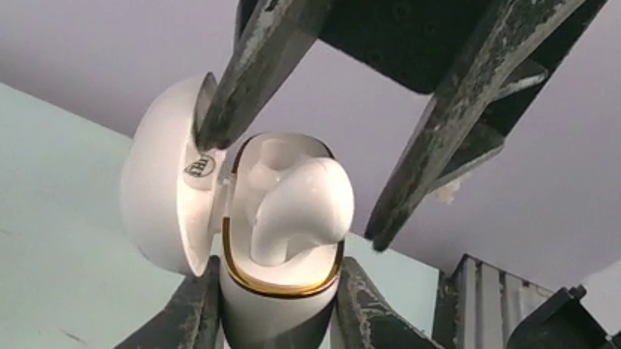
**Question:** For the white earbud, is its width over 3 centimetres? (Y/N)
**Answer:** N

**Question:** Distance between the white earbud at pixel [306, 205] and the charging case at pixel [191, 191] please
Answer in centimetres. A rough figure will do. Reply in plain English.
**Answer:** The distance of the white earbud at pixel [306, 205] from the charging case at pixel [191, 191] is about 2 centimetres.

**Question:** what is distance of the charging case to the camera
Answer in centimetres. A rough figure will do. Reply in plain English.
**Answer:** The z-distance from the camera to the charging case is 11 centimetres.

